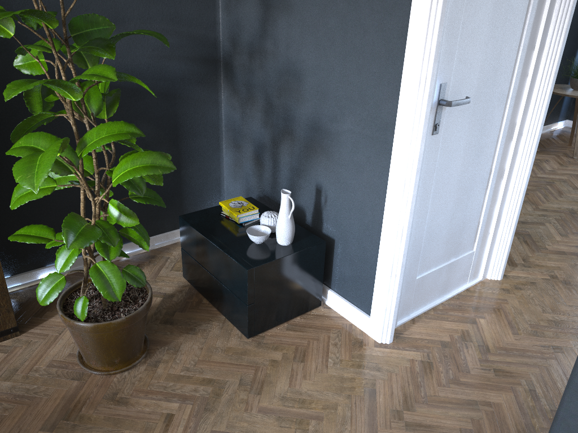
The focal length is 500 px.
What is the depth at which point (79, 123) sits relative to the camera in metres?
2.54

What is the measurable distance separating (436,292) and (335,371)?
0.77 meters

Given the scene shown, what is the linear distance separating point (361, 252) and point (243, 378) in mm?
780

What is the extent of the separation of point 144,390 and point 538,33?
233 centimetres

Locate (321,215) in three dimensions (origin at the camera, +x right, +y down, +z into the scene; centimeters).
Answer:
(16, -5, 252)

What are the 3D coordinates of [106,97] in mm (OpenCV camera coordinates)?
(-729, -508, 2005)

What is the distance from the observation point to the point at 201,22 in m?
2.73

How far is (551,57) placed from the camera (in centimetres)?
234

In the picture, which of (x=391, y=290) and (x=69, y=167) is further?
(x=391, y=290)

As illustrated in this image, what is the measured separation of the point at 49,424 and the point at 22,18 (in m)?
1.64

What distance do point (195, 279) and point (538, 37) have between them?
2037 mm

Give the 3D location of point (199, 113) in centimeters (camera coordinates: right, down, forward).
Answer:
(-52, -65, 294)

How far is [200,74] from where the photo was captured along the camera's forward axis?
9.34 ft

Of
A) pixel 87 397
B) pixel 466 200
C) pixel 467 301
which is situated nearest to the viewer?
pixel 87 397

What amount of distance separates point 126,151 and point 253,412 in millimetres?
1577

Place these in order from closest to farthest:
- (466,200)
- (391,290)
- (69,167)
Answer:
(69,167), (391,290), (466,200)

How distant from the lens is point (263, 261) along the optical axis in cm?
224

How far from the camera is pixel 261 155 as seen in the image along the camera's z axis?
2817 mm

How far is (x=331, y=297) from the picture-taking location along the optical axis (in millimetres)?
2592

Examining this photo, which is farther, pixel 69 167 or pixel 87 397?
pixel 87 397

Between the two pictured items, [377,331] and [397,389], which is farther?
[377,331]

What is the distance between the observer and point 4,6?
85.0 inches

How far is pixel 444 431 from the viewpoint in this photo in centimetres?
191
